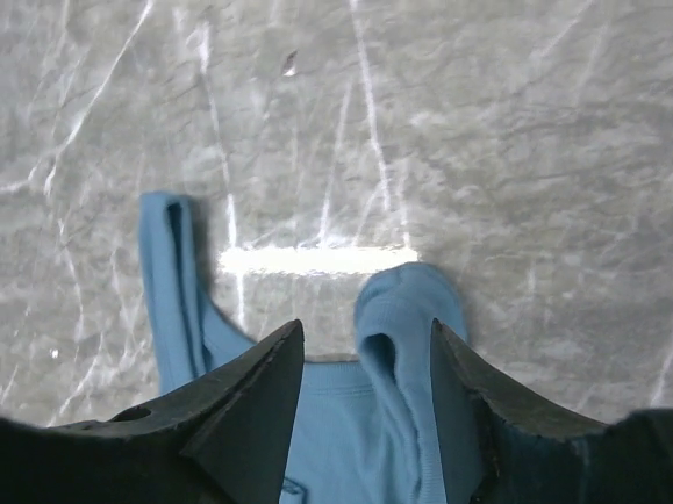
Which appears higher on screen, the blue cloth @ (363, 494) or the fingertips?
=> The fingertips are higher in the 2D image.
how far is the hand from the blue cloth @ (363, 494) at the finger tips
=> I'd put it at 16.4 centimetres.
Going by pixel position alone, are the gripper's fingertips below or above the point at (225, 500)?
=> The gripper's fingertips appear above the point at (225, 500) in the camera image.
